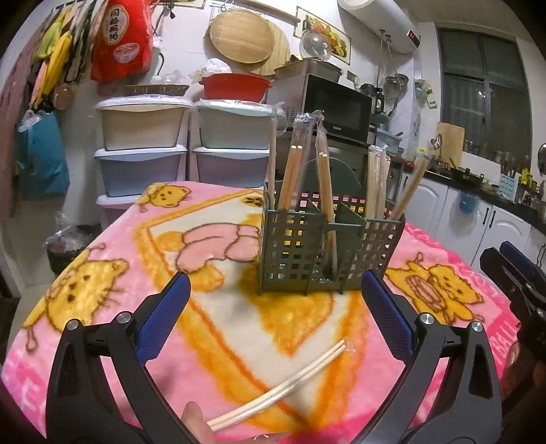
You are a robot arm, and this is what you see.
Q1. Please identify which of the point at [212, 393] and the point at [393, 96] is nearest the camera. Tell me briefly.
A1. The point at [212, 393], I think.

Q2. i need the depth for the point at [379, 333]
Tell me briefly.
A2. Estimated at 18.8 centimetres.

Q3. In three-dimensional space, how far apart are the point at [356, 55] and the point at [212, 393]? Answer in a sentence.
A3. That's roughly 202.6 centimetres.

